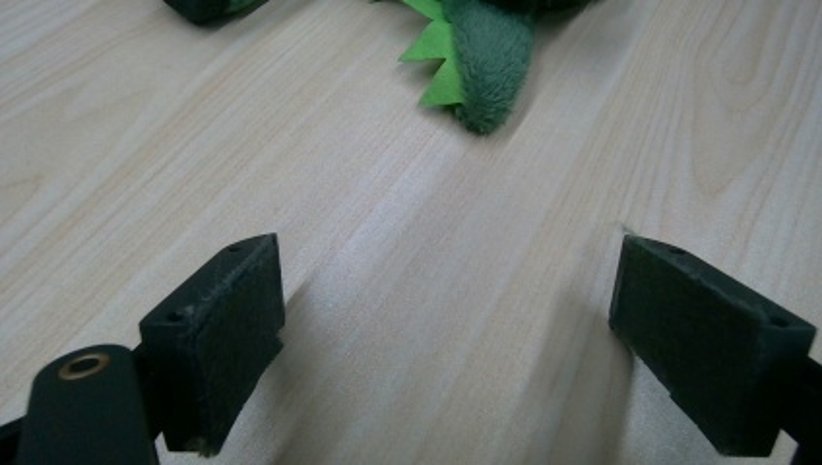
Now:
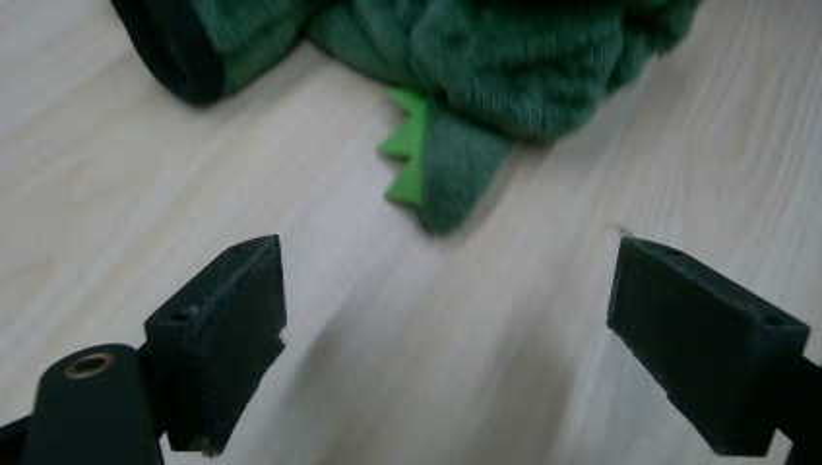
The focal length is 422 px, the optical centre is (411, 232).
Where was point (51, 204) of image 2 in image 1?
[41, 124]
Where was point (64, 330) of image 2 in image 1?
[52, 240]
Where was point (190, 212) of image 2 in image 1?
[184, 131]
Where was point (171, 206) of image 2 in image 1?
[164, 126]
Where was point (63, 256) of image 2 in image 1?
[52, 172]
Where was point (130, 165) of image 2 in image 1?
[124, 89]
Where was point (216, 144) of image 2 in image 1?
[211, 70]
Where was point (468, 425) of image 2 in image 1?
[470, 329]
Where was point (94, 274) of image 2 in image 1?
[83, 188]
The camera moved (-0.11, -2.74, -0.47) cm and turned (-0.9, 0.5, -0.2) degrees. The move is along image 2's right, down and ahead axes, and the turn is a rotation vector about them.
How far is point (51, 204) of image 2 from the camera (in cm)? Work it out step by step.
Same point in image 1: (41, 124)
Lens distortion: small
Without the rotation = (41, 124) rotated by (0.9, -0.5, 0.2) degrees = (33, 115)
Disparity in y = 115 - 204 = -89 px
Pixels from centre = 115 - 232 = -117 px
Depth = (focal length * move down - pixels from centre * move ahead) / disparity = (422 * (-2.74) - (-117) * (-0.47)) / (-89) = (-1156.28 - 54.99) / (-89) = -1211.27 / (-89) = 13.6 cm
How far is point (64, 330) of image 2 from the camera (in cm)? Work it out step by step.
Same point in image 1: (52, 240)
Lens distortion: small
Without the rotation = (52, 240) rotated by (0.9, -0.5, 0.2) degrees = (46, 232)
Disparity in y = 232 - 330 = -98 px
Pixels from centre = 232 - 232 = 0 px
Depth = (focal length * move down - pixels from centre * move ahead) / disparity = (422 * (-2.74) - 0 * (-0.47)) / (-98) = (-1156.28 - 0) / (-98) = -1156.28 / (-98) = 11.8 cm
